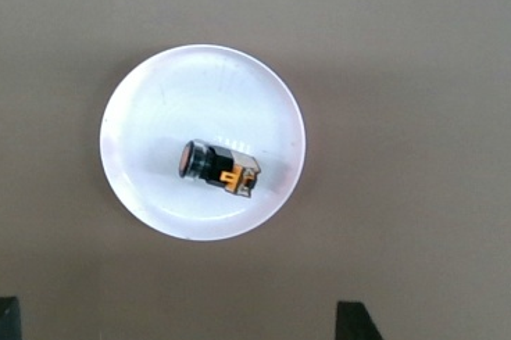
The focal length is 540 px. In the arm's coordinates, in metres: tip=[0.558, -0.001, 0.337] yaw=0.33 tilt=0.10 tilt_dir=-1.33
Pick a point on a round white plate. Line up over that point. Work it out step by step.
Round white plate: pixel (213, 95)
Spot straight below the gripper: (206, 104)
Offset right in the image ~ 0.006 m
Offset up in the image ~ 0.009 m
Image right, in the arm's axes = (cos(yaw), sin(yaw)) = (cos(0.33), sin(0.33)) = (0.946, 0.324)
Image up, in the arm's axes = (-sin(yaw), cos(yaw)) = (-0.324, 0.946)
Move = offset right * image right + offset up * image up = 0.006 * (0.946, 0.324) + 0.009 * (-0.324, 0.946) = (0.003, 0.010) m
Target = tip + move = (0.558, -0.001) + (0.003, 0.010) = (0.561, 0.009) m
Distance to move = sqrt(0.003**2 + 0.010**2) = 0.010 m
Lined up to begin with (within 0.02 m)? 0.010 < 0.02, so yes
